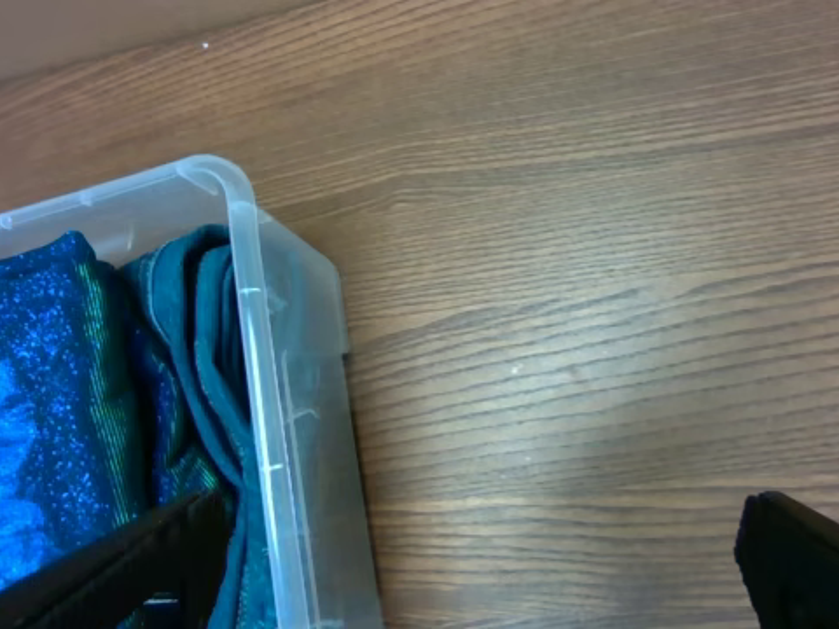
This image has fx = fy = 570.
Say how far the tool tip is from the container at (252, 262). 209 mm.
